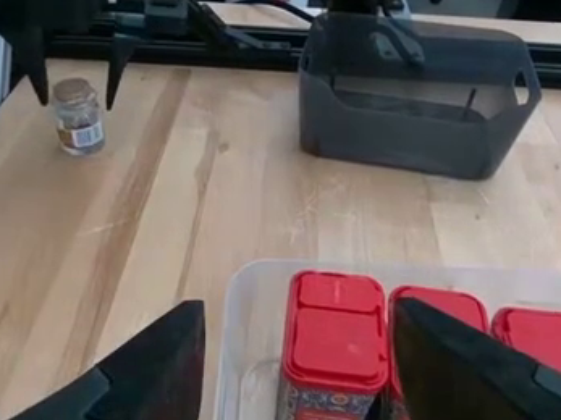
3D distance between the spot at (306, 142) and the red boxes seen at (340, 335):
269 mm
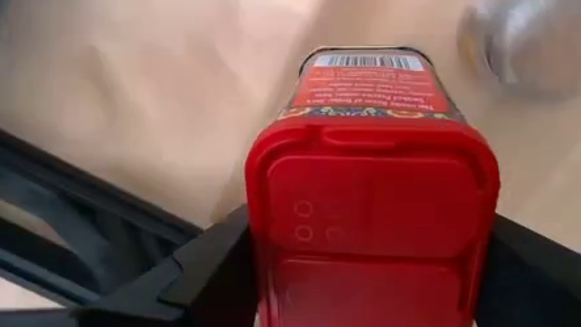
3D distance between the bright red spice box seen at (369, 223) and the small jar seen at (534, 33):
97 mm
